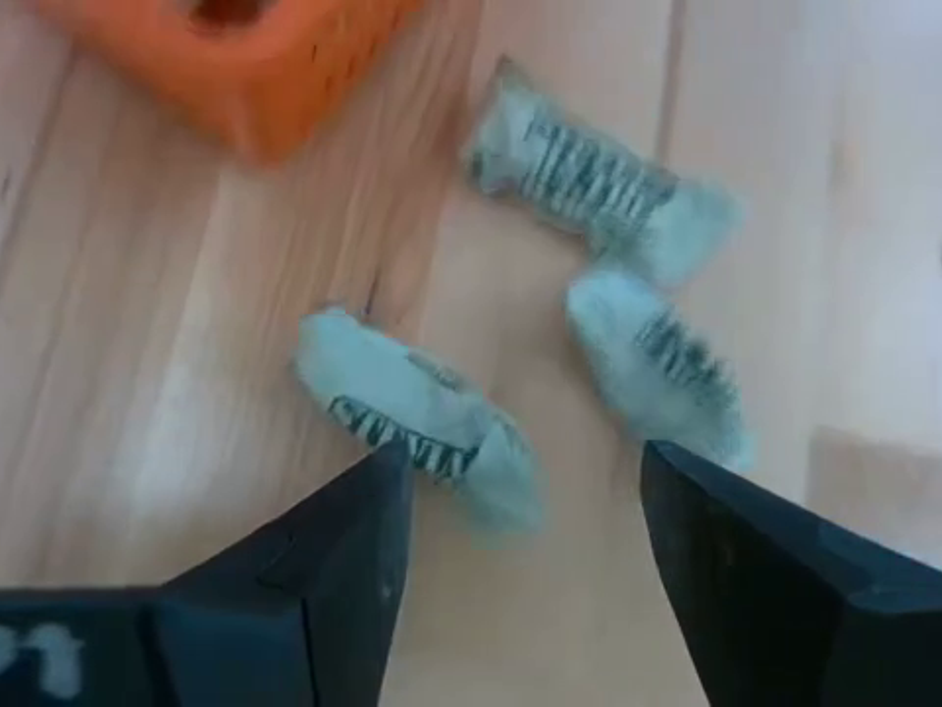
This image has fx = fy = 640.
distance camera to the orange bin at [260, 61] ... 7.0 centimetres
the orange bin vertical displacement from end effector boresight, wrist camera ... up by 6.2 centimetres
the orange bin L-R distance from jaws ... left by 3.4 centimetres
